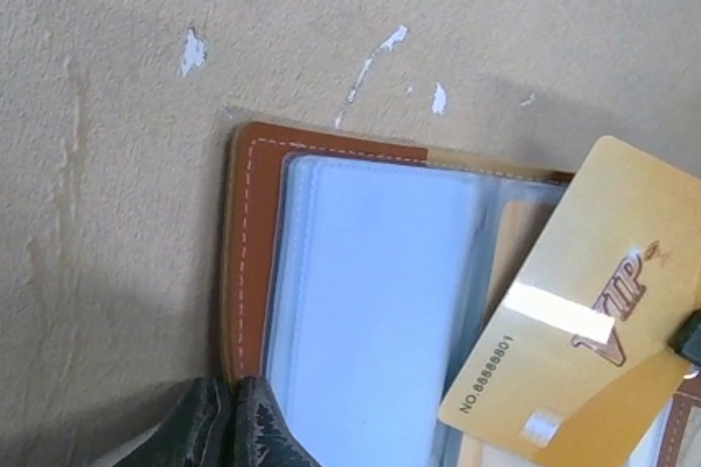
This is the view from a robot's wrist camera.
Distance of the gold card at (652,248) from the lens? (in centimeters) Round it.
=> About 17 cm
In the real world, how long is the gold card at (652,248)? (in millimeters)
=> About 82 mm
